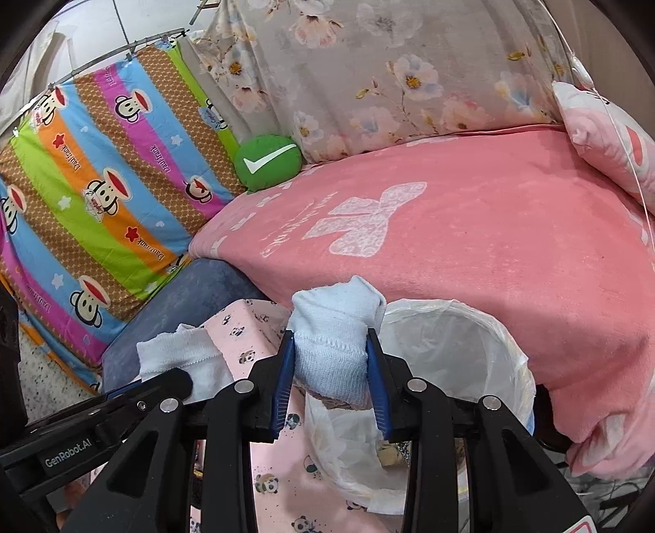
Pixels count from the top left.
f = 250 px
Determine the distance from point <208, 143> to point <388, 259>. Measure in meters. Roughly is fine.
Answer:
The distance is about 1.16 m.
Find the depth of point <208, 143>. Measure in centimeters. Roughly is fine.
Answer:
Point <208, 143> sits about 106 cm away.
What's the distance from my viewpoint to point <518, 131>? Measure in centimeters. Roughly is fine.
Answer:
52 cm or so.
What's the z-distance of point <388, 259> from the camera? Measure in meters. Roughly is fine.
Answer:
It's about 0.38 m away.
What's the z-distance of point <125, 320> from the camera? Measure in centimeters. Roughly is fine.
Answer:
About 86 cm from the camera.
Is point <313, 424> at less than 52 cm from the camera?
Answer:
Yes.
